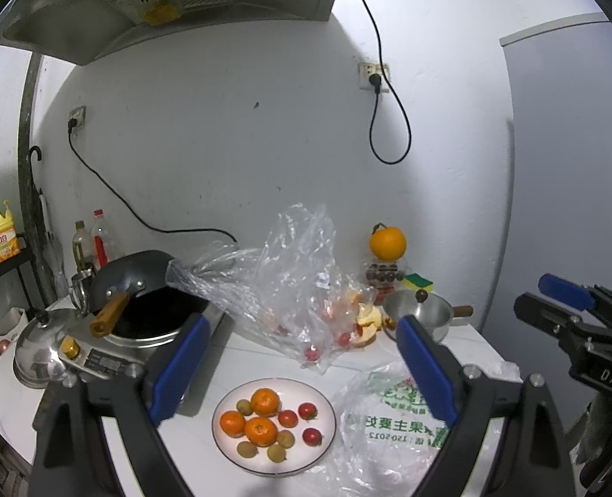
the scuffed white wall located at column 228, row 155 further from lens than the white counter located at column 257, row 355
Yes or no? Yes
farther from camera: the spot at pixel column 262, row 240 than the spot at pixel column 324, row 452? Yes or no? Yes
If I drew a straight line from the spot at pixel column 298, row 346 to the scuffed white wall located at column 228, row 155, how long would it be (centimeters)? 51.8 centimeters
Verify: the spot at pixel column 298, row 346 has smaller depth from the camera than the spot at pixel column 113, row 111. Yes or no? Yes
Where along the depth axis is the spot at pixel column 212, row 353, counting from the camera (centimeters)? 47.4 centimeters
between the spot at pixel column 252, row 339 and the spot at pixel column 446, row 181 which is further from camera The spot at pixel column 446, row 181
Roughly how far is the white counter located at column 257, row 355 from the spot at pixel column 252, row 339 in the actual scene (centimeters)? 5.4 centimeters
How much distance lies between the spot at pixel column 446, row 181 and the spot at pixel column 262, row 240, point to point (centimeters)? 60.3 centimeters
